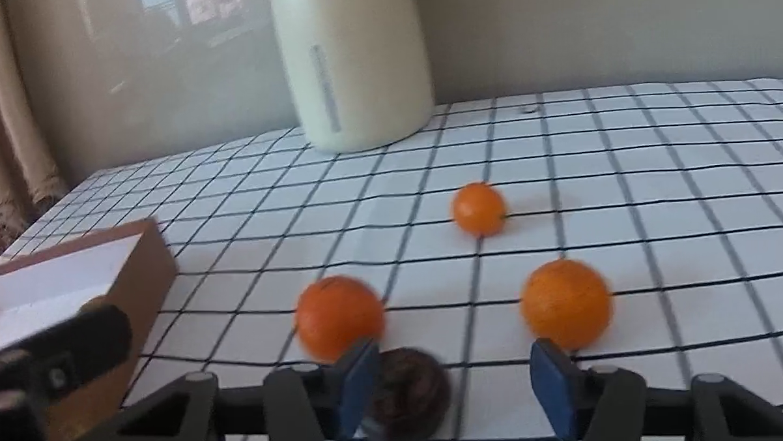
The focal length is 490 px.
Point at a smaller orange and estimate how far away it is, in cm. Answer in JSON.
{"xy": [479, 209], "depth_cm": 27.5}
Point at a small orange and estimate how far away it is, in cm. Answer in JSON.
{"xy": [566, 301], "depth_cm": 18.9}
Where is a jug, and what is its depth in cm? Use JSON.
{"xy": [349, 35], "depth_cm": 37.3}
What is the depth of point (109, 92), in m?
0.543
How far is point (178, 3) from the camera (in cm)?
47.5
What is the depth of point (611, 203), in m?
0.293
